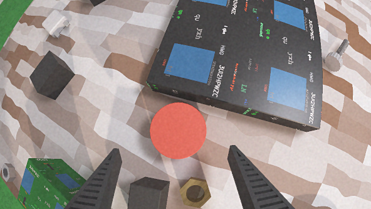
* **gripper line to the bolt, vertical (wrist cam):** Up by 7 centimetres
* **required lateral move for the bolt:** Right
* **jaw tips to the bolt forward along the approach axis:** 5 centimetres
